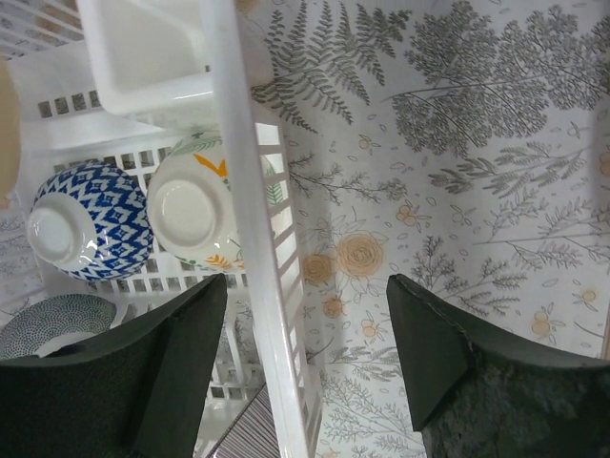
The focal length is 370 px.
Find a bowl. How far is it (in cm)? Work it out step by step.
Pixel: (88, 226)
Edges: (76, 166), (98, 280)
Size in the image = √((98 − 76)² + (280 − 166)²) = 116 px
True size ≈ 10.4 cm
Depth = focal length × true size ÷ size in the image = 370 × 10.4 ÷ 116 = 33.2 cm
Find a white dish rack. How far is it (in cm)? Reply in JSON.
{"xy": [67, 128], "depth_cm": 31.9}
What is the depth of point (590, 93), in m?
0.260
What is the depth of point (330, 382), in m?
0.361
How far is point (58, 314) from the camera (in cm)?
32.6
